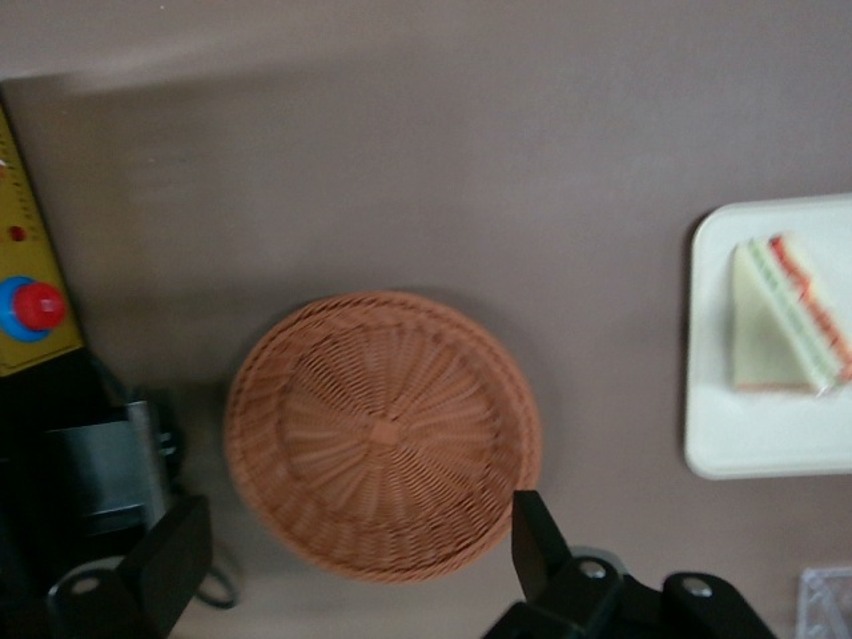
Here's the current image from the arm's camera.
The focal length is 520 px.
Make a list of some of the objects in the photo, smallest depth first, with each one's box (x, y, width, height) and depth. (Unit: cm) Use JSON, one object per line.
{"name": "sandwich wedge", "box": [732, 233, 120, 161], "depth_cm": 41.5}
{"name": "yellow control box", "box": [0, 104, 83, 273], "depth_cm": 44.7}
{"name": "white square plate", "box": [686, 194, 166, 285], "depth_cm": 51.1}
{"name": "brown wicker basket", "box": [225, 292, 315, 290], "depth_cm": 52.1}

